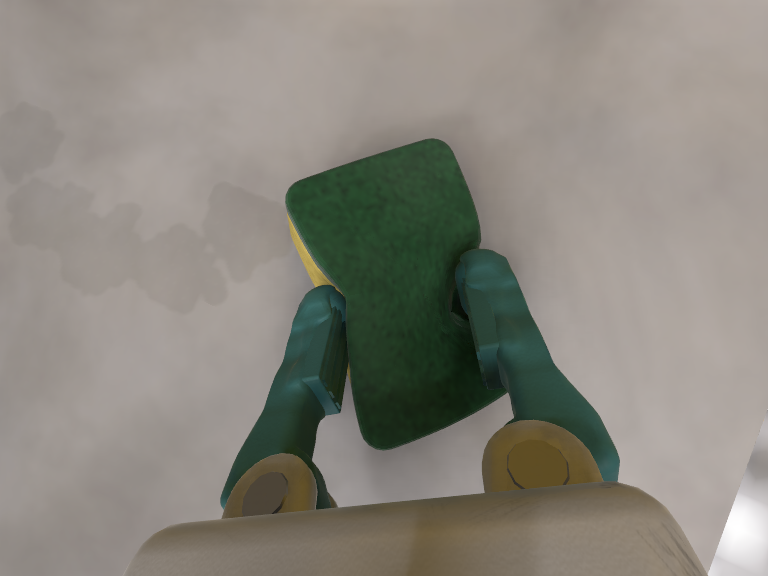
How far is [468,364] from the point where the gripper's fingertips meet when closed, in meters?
0.031

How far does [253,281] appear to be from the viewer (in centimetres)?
16.9

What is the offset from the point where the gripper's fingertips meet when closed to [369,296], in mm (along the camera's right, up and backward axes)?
(-11, 0, 8)

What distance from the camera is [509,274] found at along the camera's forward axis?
10.1 cm

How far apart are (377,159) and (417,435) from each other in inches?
3.72

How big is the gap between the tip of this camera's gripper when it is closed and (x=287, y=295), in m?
0.068

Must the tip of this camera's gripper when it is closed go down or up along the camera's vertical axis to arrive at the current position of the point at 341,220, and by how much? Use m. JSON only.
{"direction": "up", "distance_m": 0.026}

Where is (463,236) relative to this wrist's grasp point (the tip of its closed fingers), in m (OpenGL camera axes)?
(0.021, 0.021, -0.001)

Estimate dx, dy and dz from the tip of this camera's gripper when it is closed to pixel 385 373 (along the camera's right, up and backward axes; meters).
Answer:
(-0.006, -0.024, 0.008)

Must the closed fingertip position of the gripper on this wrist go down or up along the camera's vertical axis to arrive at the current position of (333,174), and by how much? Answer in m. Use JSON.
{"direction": "up", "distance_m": 0.042}

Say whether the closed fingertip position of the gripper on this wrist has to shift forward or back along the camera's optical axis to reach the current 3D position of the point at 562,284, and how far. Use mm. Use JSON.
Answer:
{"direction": "forward", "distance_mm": 31}

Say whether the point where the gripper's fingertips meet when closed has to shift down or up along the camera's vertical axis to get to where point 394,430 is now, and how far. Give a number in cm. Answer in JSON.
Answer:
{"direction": "down", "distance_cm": 4.2}

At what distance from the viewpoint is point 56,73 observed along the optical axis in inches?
7.58

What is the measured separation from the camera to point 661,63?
6.24 inches

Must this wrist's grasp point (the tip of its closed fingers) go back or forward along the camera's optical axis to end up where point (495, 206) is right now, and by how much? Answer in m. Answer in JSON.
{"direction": "forward", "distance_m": 0.037}

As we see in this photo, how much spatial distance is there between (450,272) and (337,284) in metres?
0.039

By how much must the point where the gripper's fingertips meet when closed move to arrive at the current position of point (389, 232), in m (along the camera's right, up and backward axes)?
(-0.005, 0.022, 0.001)

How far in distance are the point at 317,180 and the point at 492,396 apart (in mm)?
91

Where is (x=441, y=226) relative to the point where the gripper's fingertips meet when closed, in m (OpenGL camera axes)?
(0.013, 0.024, -0.002)

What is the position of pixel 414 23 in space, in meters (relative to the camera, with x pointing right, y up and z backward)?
(0.015, 0.128, -0.173)
